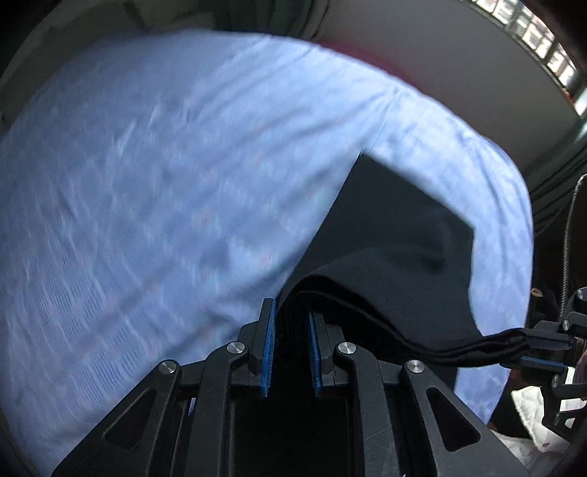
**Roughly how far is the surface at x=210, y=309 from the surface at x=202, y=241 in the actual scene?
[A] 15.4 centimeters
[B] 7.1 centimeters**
B

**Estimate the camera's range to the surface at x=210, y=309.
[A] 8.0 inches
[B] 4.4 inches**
A

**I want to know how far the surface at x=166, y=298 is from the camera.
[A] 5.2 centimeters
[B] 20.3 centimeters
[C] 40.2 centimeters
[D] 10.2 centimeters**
B

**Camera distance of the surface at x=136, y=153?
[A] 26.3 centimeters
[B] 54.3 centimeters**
A

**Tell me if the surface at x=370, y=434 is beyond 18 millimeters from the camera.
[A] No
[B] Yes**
B

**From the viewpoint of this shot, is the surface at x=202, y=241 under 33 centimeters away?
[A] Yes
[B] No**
A

